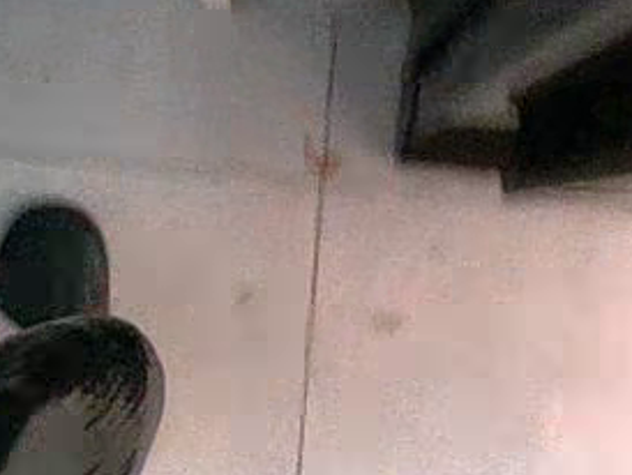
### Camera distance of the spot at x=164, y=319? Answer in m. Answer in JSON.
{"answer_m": 0.634}

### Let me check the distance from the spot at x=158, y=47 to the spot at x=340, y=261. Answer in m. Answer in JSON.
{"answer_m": 0.189}

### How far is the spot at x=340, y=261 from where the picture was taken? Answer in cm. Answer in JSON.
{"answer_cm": 64.1}

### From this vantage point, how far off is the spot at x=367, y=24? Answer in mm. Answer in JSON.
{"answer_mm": 632}

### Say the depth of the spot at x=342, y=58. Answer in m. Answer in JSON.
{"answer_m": 0.634}

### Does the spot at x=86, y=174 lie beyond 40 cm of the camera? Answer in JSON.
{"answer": true}

